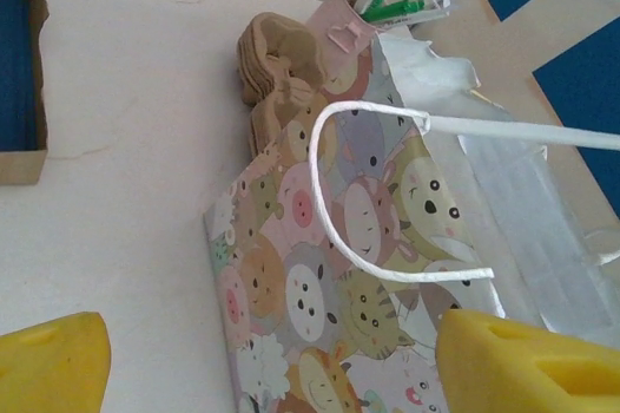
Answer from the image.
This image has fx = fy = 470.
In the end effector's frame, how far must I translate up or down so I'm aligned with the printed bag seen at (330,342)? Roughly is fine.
16 cm down.
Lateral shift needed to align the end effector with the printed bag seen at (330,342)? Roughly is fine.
4 cm to the right.
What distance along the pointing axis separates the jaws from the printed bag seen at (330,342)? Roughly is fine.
14 cm.
